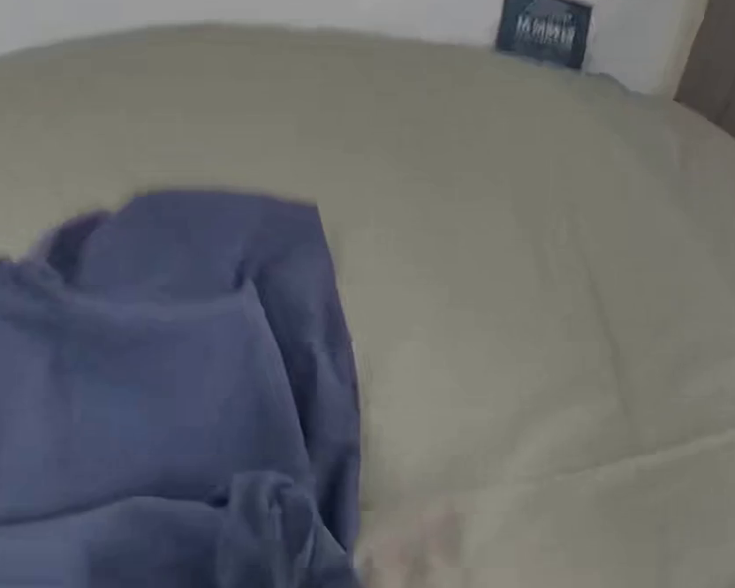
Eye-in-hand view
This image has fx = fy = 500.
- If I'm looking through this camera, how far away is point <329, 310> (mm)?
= 263
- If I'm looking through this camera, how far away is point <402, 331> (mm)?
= 277
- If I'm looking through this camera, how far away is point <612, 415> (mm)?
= 261
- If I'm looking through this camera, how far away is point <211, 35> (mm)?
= 708
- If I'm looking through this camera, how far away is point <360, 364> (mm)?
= 257
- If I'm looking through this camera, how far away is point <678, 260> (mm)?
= 385
